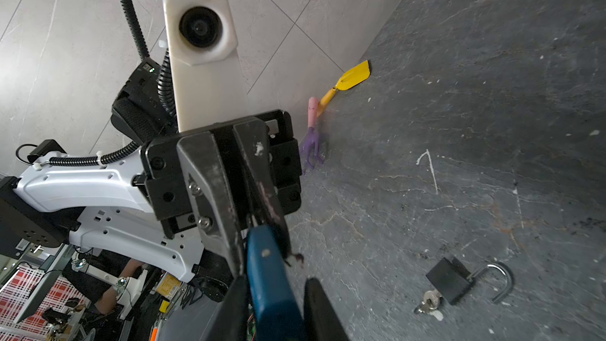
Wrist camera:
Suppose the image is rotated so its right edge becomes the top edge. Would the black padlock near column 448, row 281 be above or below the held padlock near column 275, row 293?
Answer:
Above
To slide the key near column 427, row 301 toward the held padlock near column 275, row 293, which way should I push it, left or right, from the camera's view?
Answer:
Left
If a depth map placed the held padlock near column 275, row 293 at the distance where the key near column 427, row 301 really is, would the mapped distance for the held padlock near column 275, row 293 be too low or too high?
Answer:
Too high
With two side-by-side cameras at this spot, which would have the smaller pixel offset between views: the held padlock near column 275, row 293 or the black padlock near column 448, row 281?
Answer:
The black padlock
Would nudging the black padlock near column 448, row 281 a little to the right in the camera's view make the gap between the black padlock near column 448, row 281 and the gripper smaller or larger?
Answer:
Larger
